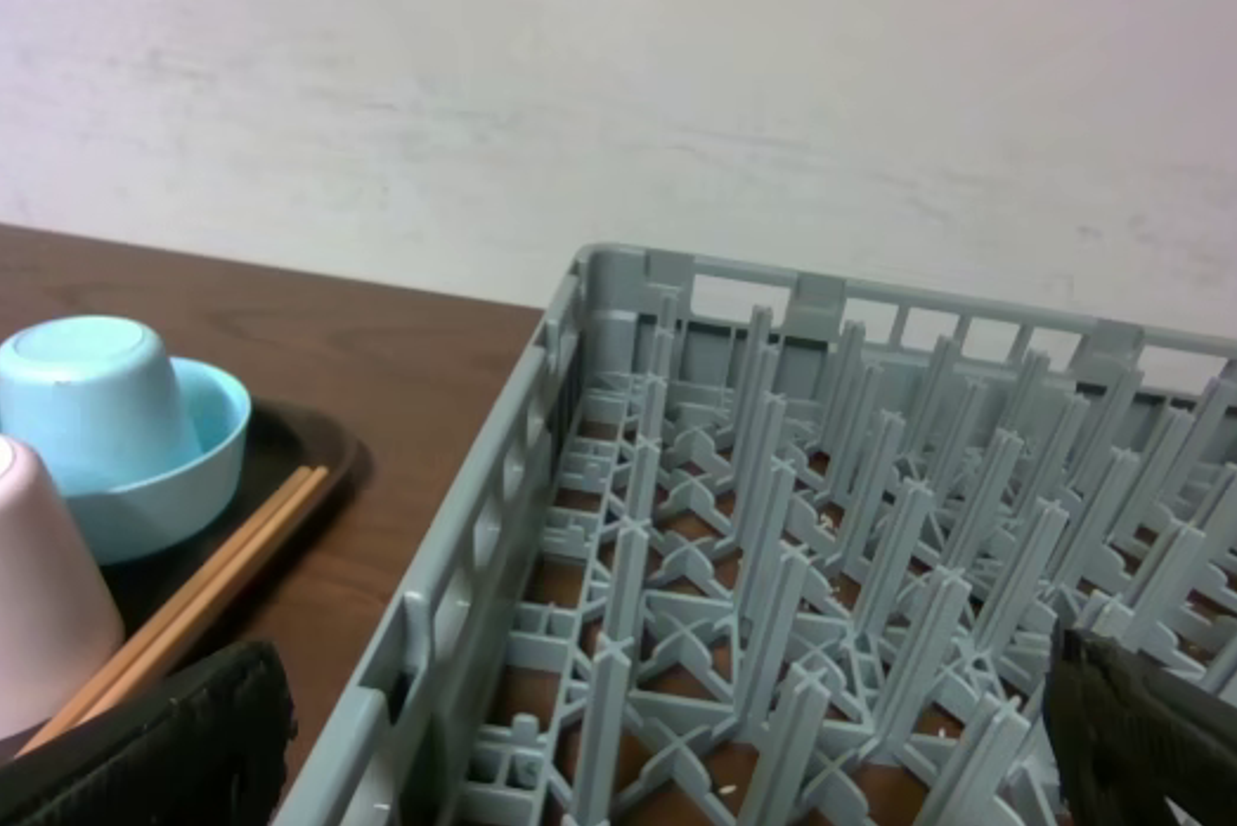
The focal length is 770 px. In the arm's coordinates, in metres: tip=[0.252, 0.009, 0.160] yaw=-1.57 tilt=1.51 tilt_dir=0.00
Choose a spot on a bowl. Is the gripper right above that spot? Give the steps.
Bowl: at (8, 609)
Where the gripper would land: below the picture
Error right in the picture ~ -0.191 m
Error up in the picture ~ 0.111 m
Picture right, in the arm's axes = (cos(yaw), sin(yaw)) = (cos(-1.57), sin(-1.57)) = (0.001, -1.000)
Picture up, in the arm's axes = (-sin(yaw), cos(yaw)) = (1.000, 0.001)
Move = error right * picture right + error up * picture up = -0.191 * (0.001, -1.000) + 0.111 * (1.000, 0.001) = (0.111, 0.191) m
New position = tip + move = (0.252, 0.009) + (0.111, 0.191) = (0.363, 0.200) m
Length of the move = sqrt(0.111**2 + 0.191**2) = 0.221 m
Lined up (within 0.02 m)? 0.221 >= 0.02, so no
